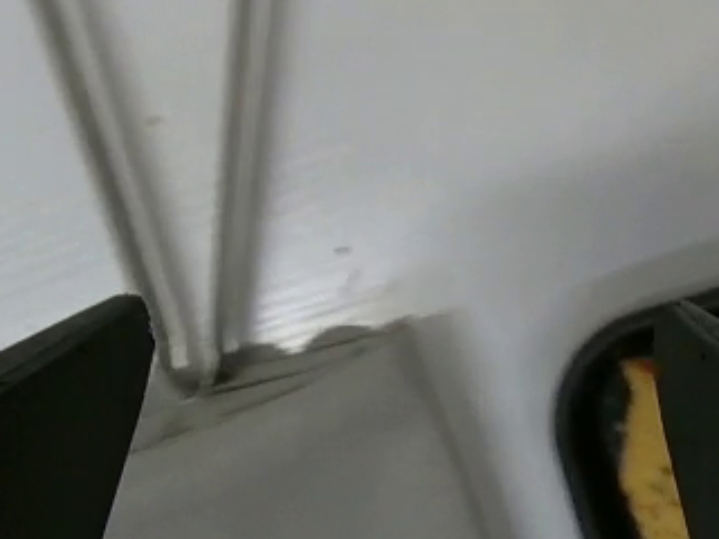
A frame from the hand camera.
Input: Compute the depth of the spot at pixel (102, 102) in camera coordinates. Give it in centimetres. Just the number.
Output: 33.0
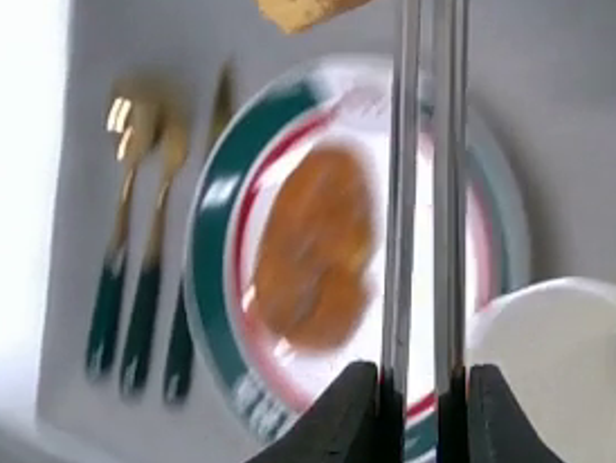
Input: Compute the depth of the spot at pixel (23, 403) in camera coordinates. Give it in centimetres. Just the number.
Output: 63.1
